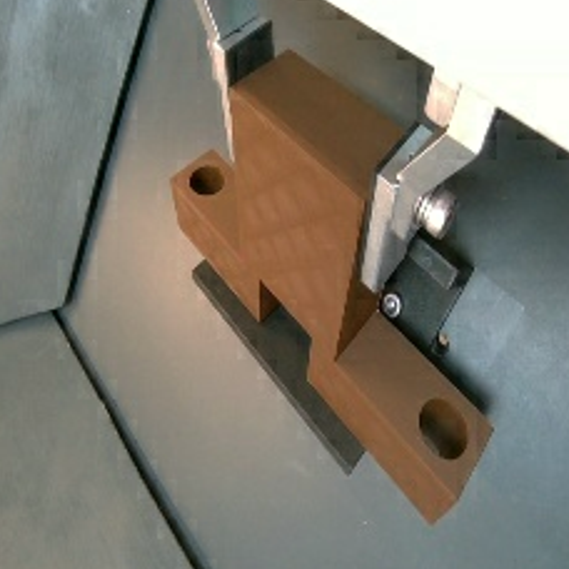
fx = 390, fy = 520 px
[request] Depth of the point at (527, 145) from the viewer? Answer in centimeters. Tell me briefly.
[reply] It's roughly 16.8 cm from the lens.
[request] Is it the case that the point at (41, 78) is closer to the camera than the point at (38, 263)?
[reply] yes
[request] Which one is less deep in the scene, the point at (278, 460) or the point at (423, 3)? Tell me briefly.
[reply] It looks like the point at (423, 3) is nearer.
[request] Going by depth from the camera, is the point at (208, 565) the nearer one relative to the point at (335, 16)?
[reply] no
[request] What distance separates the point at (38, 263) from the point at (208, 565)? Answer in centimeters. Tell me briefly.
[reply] It comes to 23.8 cm.
